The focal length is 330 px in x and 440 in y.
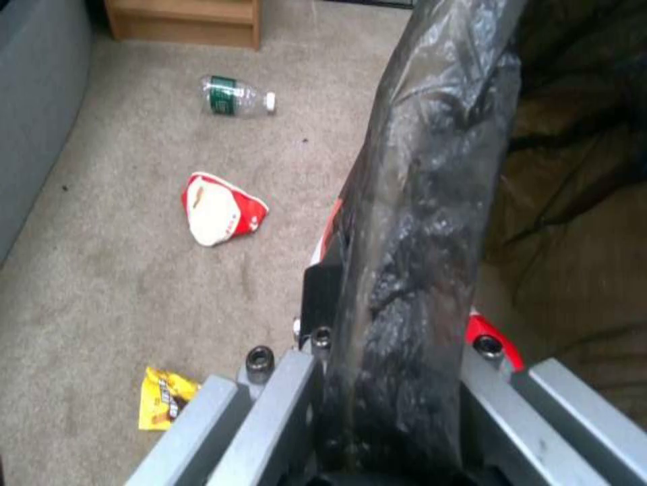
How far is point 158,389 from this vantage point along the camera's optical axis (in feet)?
1.50

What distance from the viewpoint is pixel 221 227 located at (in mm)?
615

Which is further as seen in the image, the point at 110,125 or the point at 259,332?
the point at 110,125

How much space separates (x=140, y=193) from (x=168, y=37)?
461 mm

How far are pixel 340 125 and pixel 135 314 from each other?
0.54m

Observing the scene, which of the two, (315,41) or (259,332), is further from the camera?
(315,41)

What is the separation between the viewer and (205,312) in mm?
557

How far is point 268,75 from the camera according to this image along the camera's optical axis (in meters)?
0.90

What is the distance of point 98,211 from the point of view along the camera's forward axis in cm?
62.6

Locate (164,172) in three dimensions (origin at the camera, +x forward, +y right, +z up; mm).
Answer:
(694, -335, 122)

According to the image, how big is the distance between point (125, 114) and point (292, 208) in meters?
0.45

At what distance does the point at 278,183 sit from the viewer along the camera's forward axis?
2.300 ft

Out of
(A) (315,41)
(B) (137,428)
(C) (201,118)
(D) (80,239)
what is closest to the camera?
(B) (137,428)

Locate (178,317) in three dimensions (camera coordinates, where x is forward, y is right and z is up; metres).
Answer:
(0.547, -0.241, -0.085)

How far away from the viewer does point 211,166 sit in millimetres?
719

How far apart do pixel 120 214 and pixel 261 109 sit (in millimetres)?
362

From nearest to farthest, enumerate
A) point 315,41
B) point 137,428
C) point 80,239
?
point 137,428 → point 80,239 → point 315,41

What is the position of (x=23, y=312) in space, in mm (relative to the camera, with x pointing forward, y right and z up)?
(517, -476, -74)

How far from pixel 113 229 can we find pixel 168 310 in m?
0.18

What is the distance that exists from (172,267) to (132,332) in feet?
0.34

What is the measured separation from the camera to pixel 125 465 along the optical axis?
17.27 inches

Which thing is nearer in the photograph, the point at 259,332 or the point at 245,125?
the point at 259,332

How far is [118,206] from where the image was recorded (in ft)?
2.09
